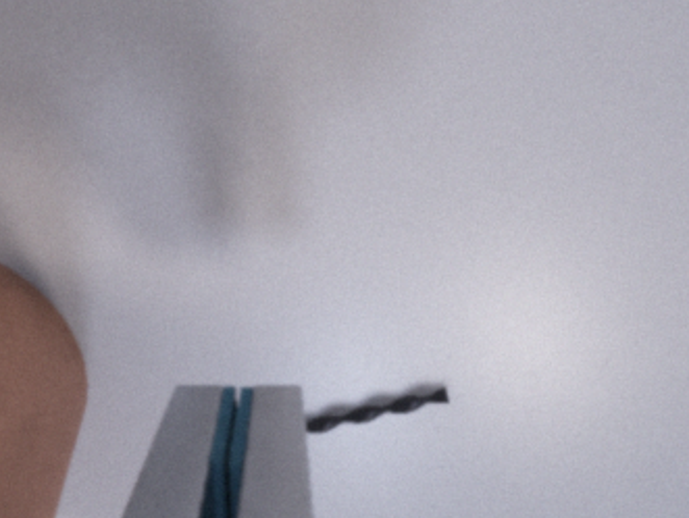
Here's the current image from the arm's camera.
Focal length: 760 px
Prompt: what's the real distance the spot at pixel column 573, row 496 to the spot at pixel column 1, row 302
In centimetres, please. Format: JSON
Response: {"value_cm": 13.1}

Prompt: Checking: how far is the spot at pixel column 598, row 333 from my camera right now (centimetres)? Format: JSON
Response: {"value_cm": 15.9}

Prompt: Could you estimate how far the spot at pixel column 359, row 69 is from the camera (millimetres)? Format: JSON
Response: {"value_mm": 139}

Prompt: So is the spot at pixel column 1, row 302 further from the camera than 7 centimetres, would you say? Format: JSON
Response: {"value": true}

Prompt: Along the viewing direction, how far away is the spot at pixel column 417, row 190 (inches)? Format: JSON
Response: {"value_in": 5.8}

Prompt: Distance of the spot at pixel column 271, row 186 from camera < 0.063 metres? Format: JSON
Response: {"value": false}

